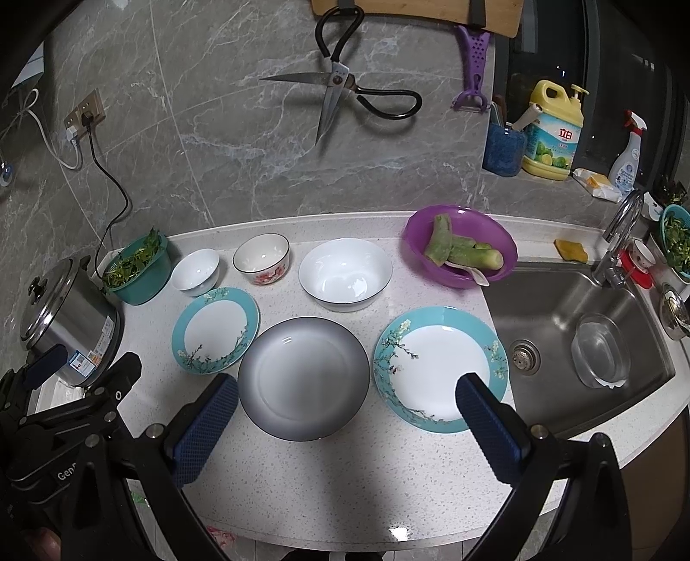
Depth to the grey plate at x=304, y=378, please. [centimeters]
37.7 centimeters.
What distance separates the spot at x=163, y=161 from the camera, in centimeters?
39.2 centimeters.
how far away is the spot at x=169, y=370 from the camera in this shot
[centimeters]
38.9 centimeters.
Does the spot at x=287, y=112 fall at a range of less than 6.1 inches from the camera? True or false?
False.
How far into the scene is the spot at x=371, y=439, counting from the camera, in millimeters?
311 millimeters.
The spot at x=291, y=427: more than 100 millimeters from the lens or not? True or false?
True.
